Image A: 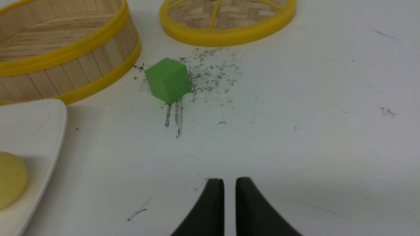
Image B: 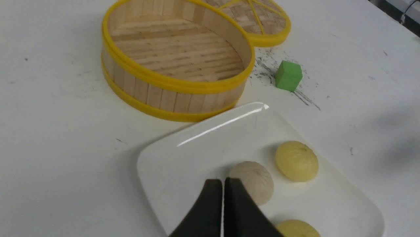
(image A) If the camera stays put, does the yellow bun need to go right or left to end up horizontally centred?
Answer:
right
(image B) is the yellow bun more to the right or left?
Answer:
right
